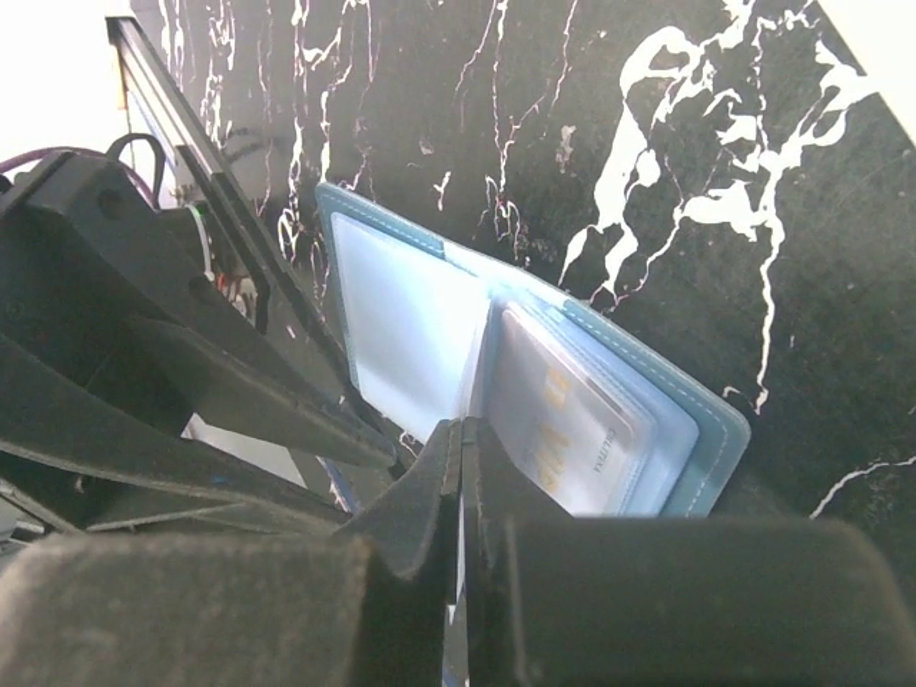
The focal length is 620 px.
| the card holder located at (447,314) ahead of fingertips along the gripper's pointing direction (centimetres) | 7 |
